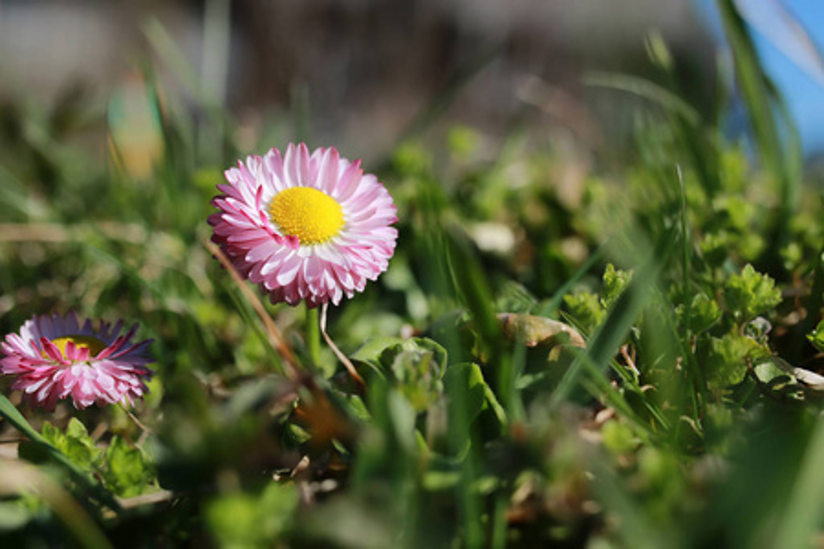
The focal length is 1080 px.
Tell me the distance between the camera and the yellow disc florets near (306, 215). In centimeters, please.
15.4

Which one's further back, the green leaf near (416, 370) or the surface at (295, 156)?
surface at (295, 156)

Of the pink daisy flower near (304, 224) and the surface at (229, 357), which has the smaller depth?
pink daisy flower near (304, 224)

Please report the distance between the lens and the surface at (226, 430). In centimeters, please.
12.0

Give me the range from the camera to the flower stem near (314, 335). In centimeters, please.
15.9

